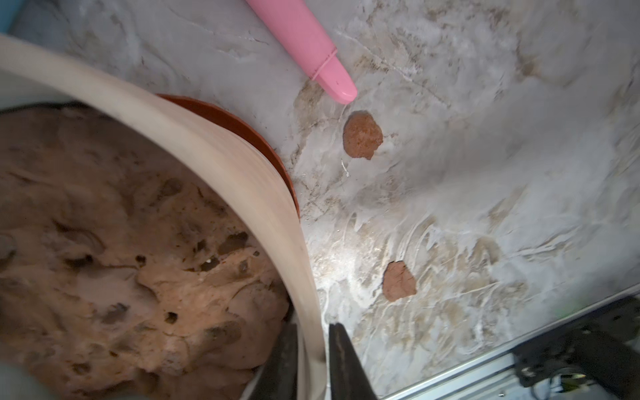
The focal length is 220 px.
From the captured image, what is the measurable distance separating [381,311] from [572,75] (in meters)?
0.324

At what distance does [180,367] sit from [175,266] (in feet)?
0.224

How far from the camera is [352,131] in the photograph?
0.223m

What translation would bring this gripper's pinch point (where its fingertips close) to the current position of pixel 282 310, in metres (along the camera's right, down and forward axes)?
(-0.020, 0.008, 0.042)

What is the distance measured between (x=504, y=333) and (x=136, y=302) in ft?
1.419

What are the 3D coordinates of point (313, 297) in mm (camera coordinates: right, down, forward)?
(-1, 28, 74)

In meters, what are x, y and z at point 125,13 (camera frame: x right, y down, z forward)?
(-0.153, -0.148, 0.181)

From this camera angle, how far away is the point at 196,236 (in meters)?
0.118

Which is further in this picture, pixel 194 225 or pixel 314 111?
pixel 314 111

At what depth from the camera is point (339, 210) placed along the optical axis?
245 millimetres

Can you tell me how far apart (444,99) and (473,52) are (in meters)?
0.048

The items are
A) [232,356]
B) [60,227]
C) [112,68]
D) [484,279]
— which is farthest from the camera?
[484,279]

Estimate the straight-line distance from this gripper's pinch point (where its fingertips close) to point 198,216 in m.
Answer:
0.080

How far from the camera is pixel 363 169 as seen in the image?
0.778 ft

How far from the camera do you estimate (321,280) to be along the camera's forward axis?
0.262m

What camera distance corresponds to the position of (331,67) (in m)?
0.188

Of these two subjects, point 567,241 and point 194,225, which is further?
point 567,241

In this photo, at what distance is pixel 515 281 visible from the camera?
11.72 inches

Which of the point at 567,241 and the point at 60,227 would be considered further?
the point at 567,241

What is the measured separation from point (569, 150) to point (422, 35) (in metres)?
0.221

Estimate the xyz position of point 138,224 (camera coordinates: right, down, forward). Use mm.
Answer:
(-89, 7, 112)

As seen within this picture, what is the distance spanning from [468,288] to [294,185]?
0.259 metres

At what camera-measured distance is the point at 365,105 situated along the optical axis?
22.2 cm

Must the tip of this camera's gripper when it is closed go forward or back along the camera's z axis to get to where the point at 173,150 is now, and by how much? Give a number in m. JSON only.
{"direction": "back", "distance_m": 0.035}

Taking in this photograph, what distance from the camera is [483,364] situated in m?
0.327

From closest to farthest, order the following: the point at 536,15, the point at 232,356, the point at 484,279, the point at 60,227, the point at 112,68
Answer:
the point at 60,227 < the point at 232,356 < the point at 112,68 < the point at 536,15 < the point at 484,279

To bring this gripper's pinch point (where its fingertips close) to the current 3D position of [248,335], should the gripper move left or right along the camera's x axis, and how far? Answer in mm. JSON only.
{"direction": "left", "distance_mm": 41}
